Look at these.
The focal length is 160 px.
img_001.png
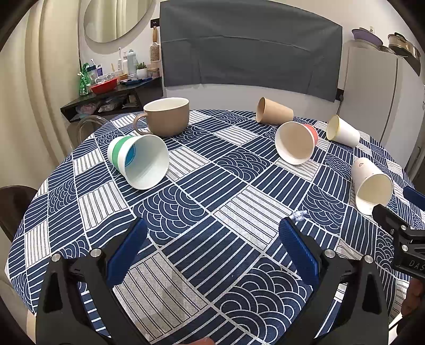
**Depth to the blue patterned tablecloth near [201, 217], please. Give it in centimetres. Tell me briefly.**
18.7 centimetres.

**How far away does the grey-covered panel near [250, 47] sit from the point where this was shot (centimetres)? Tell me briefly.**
72.3 centimetres from the camera.

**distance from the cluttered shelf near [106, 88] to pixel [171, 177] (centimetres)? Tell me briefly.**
Roughly 81.8 centimetres in a straight line.

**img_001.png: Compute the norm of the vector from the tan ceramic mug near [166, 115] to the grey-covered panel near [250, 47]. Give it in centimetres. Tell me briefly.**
That's roughly 80.6 centimetres.

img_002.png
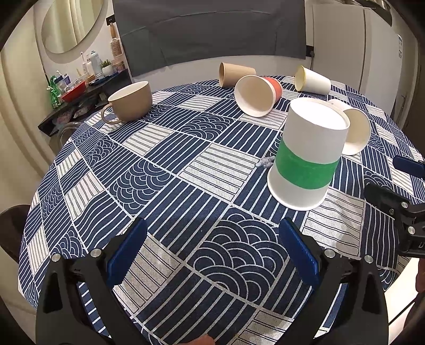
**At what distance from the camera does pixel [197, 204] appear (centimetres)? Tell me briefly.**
That's 16.8 centimetres.

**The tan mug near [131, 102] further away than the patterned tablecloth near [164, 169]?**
yes

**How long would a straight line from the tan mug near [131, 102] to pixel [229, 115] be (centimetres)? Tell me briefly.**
My estimate is 20.1 centimetres.

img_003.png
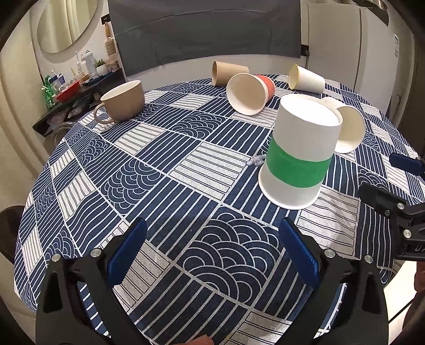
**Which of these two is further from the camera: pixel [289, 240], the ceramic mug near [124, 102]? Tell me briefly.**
The ceramic mug near [124, 102] is deeper.

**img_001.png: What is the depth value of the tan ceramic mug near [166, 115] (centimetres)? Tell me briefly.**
Estimated at 29.4 centimetres.

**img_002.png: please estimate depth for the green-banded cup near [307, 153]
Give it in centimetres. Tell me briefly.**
The depth is 10.8 centimetres.

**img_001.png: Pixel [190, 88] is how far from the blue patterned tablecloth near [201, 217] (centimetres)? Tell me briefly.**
About 94.4 centimetres, straight-line.

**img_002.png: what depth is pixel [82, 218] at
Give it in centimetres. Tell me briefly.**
I'd say 16.3 centimetres.

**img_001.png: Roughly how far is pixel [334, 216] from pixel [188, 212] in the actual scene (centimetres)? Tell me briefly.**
Somewhere around 20.4 centimetres.

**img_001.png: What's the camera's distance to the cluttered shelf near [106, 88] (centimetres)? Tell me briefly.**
The camera is 66.5 centimetres from the cluttered shelf near [106, 88].

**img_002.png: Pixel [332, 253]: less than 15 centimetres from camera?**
yes

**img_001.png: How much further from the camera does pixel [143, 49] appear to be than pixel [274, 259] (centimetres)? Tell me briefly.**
About 59.4 centimetres further away.

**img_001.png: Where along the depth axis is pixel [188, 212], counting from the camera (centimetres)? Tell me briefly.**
It's roughly 19.2 centimetres from the lens.

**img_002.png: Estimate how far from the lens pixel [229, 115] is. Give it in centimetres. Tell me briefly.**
The camera is 28.4 centimetres from pixel [229, 115].

